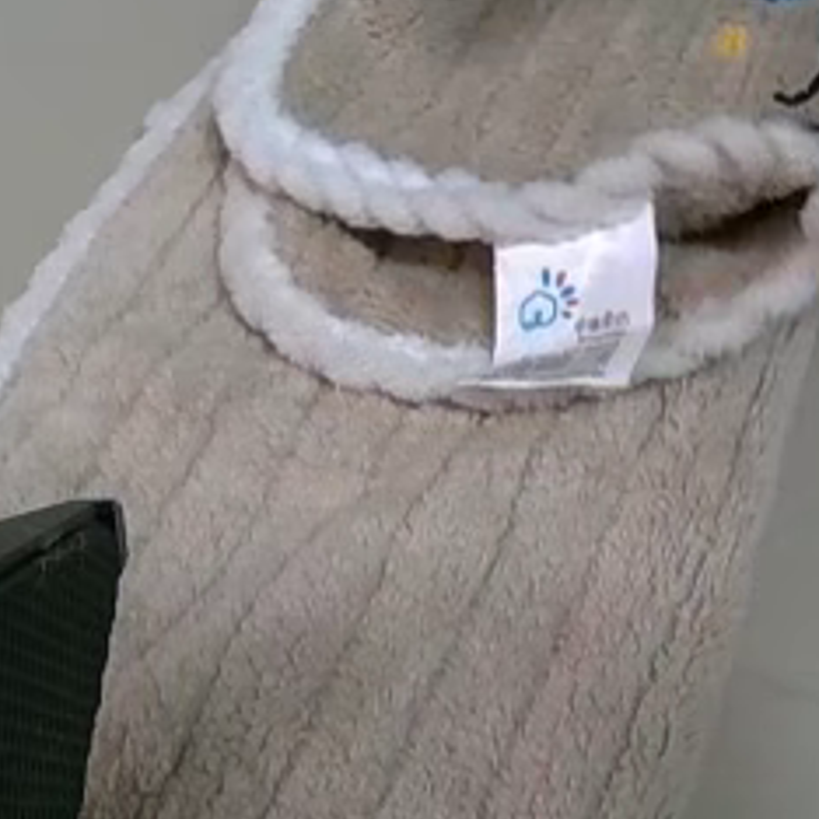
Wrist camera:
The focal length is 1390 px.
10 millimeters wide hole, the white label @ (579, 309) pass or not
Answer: nope
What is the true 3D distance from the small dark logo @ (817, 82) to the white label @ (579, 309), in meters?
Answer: 0.073 meters
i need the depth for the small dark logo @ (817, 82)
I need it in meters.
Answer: 0.234 meters
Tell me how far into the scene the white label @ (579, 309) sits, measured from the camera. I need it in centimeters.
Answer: 19.6 centimeters
